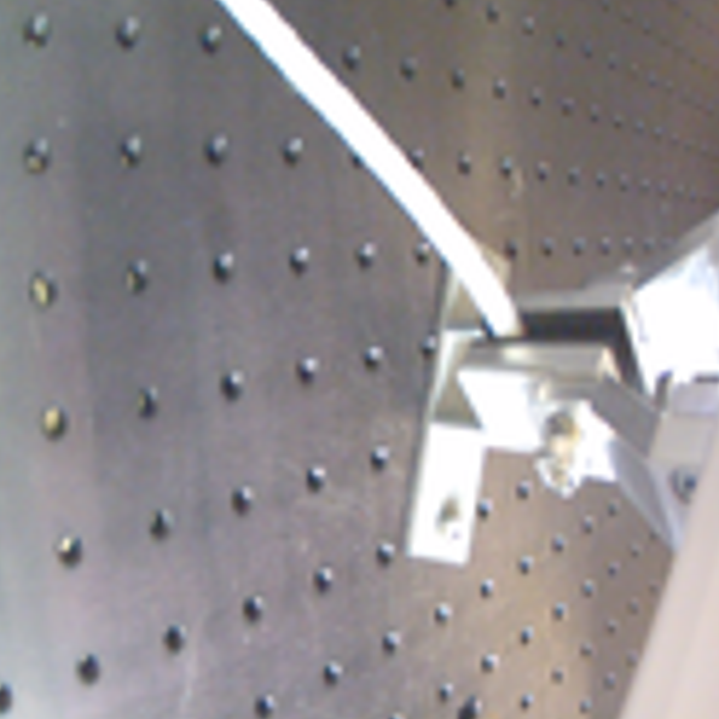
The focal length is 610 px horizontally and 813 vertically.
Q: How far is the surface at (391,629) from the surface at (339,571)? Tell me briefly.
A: Straight line: 1.1 inches.
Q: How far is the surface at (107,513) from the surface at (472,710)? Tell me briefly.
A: Straight line: 6.1 inches.
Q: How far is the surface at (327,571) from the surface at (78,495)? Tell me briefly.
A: Straight line: 3.1 inches.
